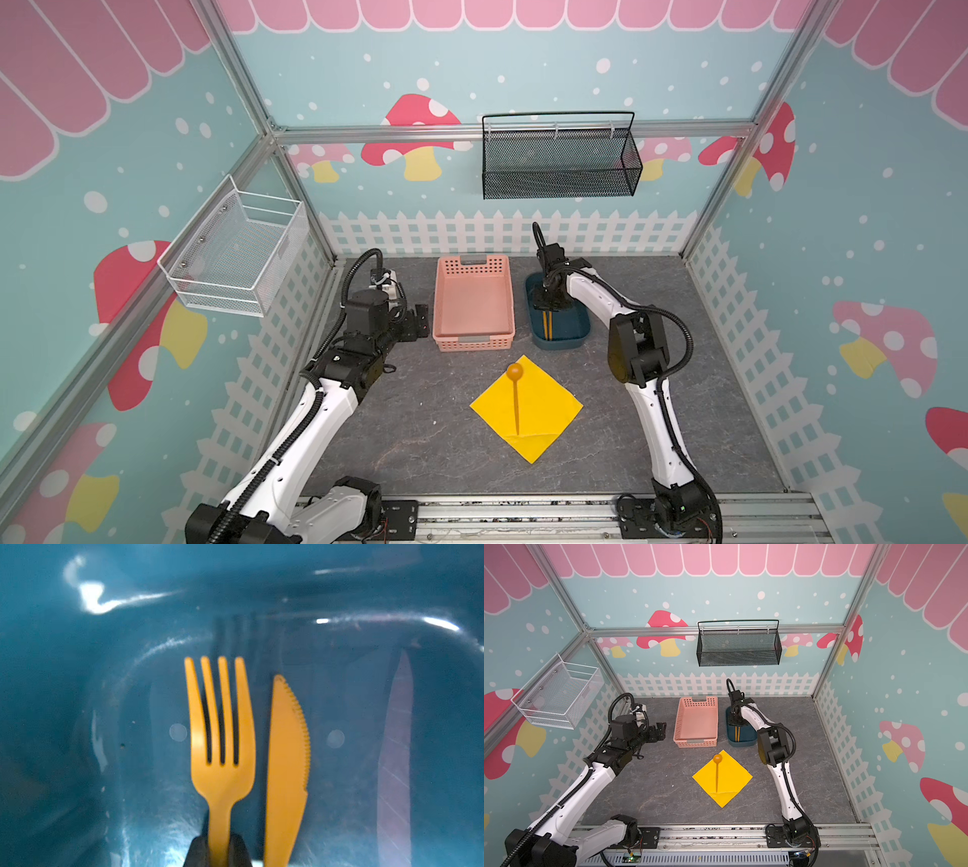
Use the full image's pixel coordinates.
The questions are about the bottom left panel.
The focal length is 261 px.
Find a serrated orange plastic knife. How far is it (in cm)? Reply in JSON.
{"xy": [287, 765], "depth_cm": 8.7}
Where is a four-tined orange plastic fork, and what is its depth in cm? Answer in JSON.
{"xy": [223, 779], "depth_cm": 8.8}
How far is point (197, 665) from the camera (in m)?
0.083
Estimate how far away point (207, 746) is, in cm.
8.8
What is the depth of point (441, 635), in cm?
7.4
